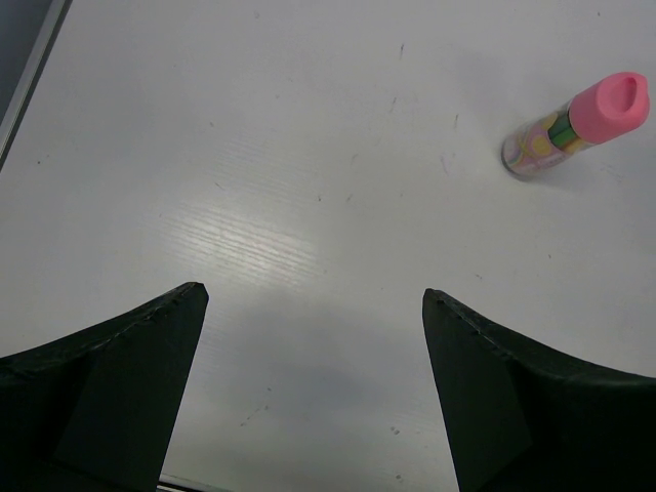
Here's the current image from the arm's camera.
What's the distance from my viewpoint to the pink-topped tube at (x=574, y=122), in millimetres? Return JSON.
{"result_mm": 298}
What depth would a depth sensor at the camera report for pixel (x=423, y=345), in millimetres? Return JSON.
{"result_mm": 367}
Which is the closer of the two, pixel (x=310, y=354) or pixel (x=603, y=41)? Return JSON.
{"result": "pixel (x=310, y=354)"}
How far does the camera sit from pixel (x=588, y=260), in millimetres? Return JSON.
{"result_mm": 395}
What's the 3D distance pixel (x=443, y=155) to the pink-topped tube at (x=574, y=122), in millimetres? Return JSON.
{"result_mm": 115}
